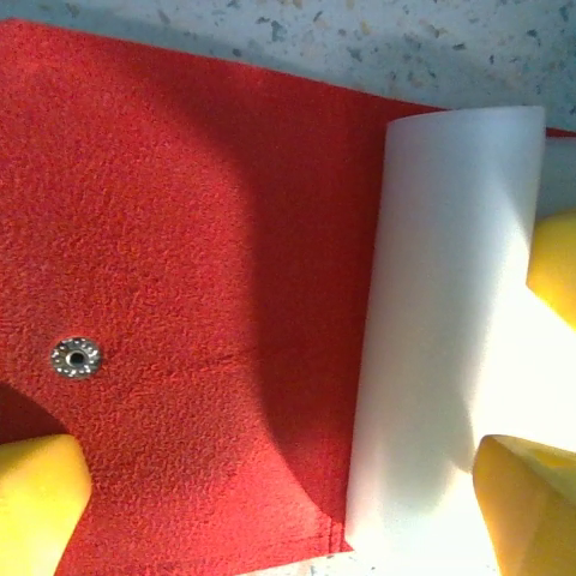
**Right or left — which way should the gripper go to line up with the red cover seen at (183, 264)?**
Left

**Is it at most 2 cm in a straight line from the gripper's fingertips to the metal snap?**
Nope

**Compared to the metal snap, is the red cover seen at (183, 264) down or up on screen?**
Up

